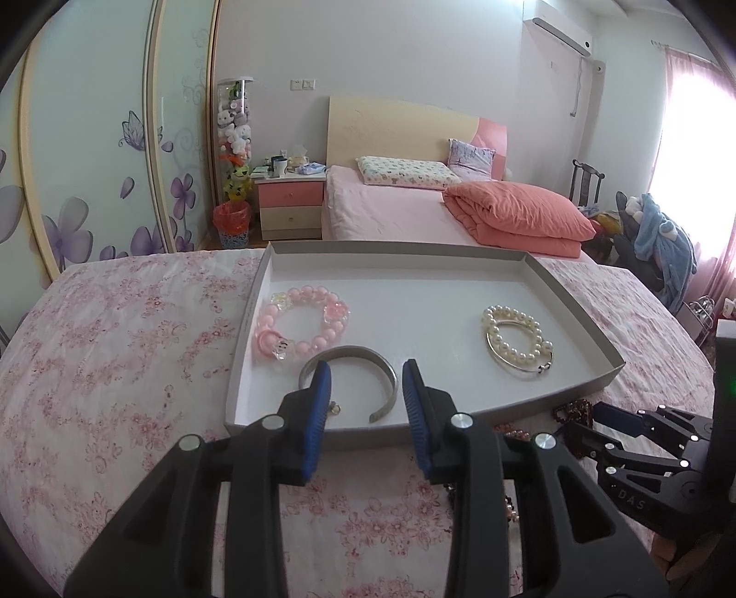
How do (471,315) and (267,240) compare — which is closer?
(471,315)

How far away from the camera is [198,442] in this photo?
0.063 metres

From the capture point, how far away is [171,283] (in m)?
0.267

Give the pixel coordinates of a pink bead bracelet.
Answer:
(301,324)

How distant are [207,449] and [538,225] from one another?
1.323 m

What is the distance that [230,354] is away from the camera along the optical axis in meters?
0.204

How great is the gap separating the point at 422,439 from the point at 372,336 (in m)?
0.162

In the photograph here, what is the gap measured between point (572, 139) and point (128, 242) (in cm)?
367.4

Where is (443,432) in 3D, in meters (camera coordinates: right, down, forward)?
(0.022, 0.038, 0.074)

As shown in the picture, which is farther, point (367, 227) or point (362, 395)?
point (367, 227)

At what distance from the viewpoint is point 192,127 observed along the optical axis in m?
1.293

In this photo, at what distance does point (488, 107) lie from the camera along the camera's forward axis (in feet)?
5.920

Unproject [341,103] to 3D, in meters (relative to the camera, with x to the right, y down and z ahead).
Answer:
(-0.177, -1.382, 1.629)

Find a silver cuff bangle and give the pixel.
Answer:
[364, 369]

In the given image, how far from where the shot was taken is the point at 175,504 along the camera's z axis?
41 mm

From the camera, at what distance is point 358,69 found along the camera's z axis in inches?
60.17

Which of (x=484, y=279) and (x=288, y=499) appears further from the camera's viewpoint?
(x=484, y=279)

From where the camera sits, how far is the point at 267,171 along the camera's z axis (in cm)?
168.4

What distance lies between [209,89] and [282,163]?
86.3 centimetres
